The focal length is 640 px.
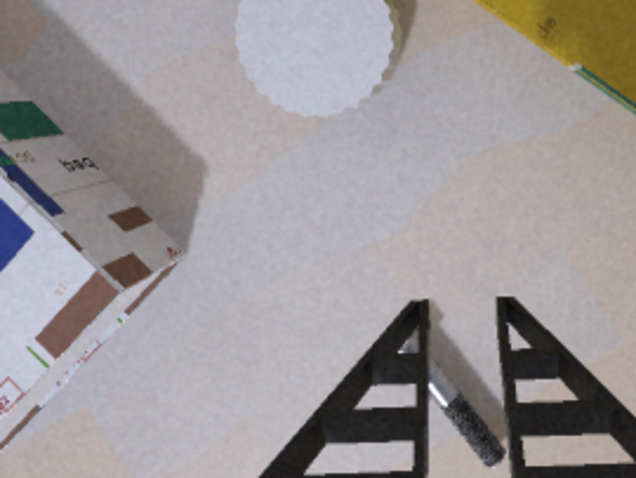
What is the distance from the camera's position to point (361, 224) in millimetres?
196

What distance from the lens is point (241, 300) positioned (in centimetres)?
21.5

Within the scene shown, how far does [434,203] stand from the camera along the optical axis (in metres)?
0.187

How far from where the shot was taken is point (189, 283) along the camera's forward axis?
0.219 meters

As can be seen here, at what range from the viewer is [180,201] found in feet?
0.697

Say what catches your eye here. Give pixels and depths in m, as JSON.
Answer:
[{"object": "cap", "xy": [319, 34], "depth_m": 0.172}, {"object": "bolt", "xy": [460, 410], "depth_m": 0.191}]

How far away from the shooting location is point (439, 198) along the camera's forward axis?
186 millimetres

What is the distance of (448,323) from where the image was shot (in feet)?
0.639
